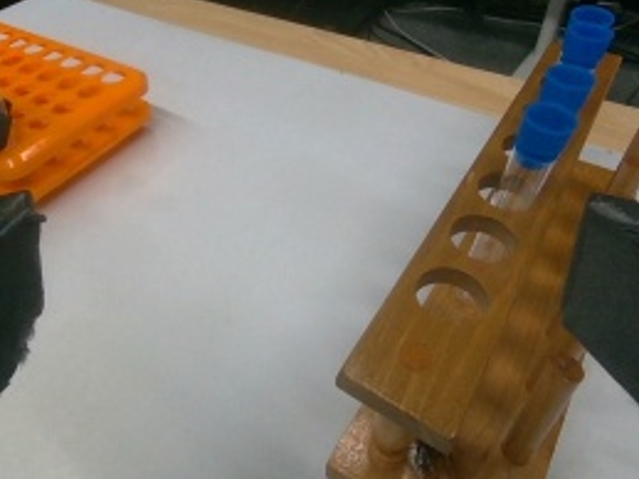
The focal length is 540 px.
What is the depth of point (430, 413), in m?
0.145
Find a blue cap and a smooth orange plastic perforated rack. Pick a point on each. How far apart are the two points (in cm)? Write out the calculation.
Blue cap: pixel (548, 122), depth: about 18.2 cm
Smooth orange plastic perforated rack: pixel (75, 92), depth: about 36.1 cm
Offset in the image plane: about 22.2 cm
Depth offset = 36.1 - 18.2 = 17.9 cm
Distance = sqrt(offset in the image plane^2 + depth offset^2) = sqrt(22.2^2 + 17.9^2) = 28.5 cm
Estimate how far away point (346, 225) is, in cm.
31.6
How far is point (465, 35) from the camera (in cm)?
177.2
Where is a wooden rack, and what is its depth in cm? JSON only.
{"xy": [462, 374], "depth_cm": 15.2}
